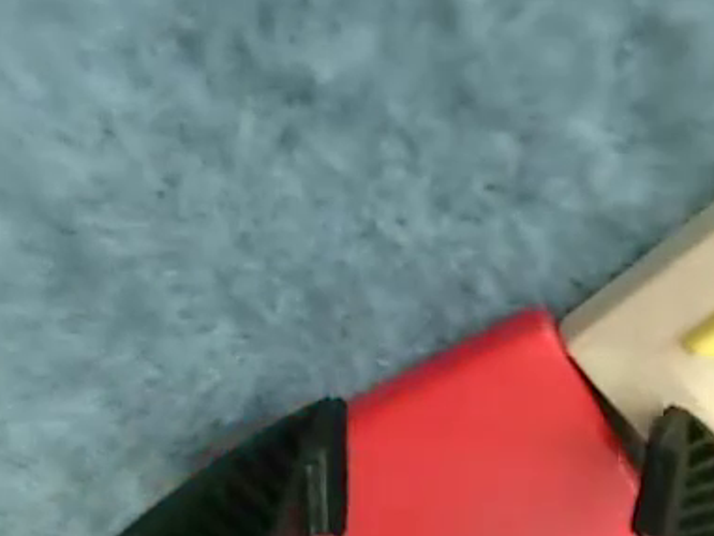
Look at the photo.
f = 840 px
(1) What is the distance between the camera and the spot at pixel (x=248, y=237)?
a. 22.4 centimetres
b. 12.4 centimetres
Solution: b.
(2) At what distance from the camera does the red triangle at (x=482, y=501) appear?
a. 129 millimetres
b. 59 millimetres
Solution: a.
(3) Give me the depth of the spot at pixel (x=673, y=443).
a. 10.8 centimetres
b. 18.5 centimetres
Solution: a.
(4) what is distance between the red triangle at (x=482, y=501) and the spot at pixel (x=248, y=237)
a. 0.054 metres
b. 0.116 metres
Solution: a.
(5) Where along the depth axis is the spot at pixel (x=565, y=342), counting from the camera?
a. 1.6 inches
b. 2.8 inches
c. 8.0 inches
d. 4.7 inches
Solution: d.
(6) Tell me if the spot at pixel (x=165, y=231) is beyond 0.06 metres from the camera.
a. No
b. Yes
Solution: b.
